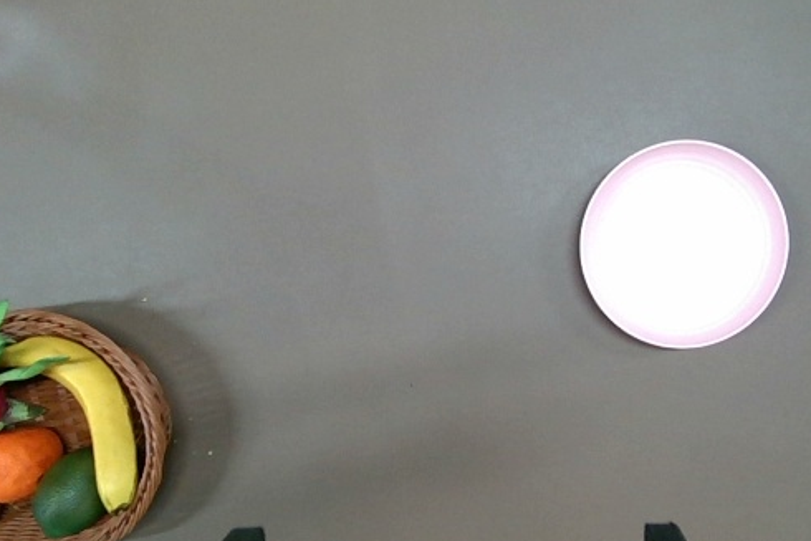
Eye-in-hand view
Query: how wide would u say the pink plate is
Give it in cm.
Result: 19.5 centimetres
